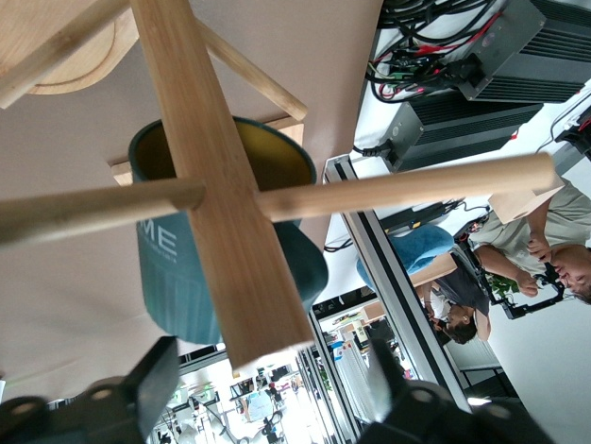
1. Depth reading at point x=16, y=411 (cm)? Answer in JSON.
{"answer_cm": 9.9}
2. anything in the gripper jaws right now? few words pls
Nothing visible, jaws look empty
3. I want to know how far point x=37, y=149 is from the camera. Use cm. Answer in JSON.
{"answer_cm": 37.2}
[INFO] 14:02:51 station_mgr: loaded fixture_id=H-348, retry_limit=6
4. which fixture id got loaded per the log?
The log shows fixture id H-348 was loaded.
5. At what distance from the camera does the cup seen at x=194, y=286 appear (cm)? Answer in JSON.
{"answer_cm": 14.0}
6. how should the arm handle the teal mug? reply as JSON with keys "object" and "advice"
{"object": "teal mug", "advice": "grip gently and move slowly so it doesn't get knocked or dropped"}
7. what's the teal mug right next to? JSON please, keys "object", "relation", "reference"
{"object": "teal mug", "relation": "next to", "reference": "wooden rack with pegs"}
